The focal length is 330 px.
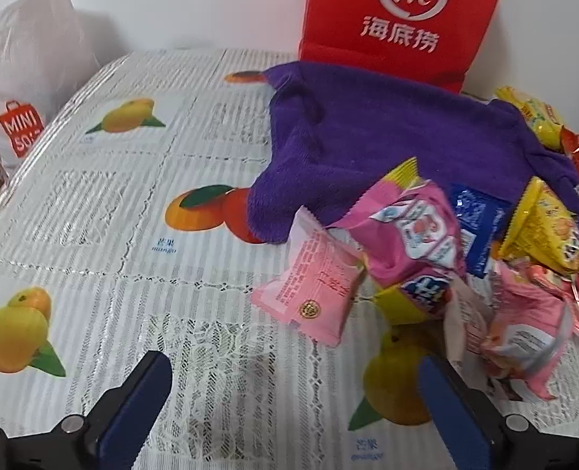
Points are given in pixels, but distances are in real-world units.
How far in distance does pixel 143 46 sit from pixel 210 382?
20.41 inches

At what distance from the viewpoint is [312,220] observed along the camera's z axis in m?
0.21

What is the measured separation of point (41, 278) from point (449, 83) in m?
0.49

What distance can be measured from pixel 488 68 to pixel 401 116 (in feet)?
0.94

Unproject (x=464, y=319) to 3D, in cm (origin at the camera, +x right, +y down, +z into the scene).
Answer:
(9.1, 4.2, 15.0)

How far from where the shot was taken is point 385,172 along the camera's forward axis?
0.27 meters

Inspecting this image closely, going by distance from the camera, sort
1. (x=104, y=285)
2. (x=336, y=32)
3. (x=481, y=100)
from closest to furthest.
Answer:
1. (x=104, y=285)
2. (x=336, y=32)
3. (x=481, y=100)

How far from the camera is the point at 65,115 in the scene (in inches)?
11.93

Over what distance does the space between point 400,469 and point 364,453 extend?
0.89 inches

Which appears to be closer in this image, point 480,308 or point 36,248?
point 480,308

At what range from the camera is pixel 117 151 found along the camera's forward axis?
261 millimetres

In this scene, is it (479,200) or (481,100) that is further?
(481,100)

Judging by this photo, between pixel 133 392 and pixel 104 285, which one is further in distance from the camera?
pixel 104 285

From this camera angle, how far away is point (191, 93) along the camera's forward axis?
33.8cm

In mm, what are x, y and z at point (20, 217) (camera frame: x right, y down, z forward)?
(-222, -21, 205)

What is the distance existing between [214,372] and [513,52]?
2.093 ft

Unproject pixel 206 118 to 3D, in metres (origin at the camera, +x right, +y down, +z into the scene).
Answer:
(-0.082, -0.117, 0.304)

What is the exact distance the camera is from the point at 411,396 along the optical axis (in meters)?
0.16

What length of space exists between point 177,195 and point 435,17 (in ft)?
1.15

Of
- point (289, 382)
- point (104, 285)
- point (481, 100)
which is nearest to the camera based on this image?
point (289, 382)

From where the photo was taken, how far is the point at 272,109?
0.819 ft

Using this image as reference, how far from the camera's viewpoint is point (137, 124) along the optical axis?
291 mm

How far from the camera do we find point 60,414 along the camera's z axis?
0.406 ft
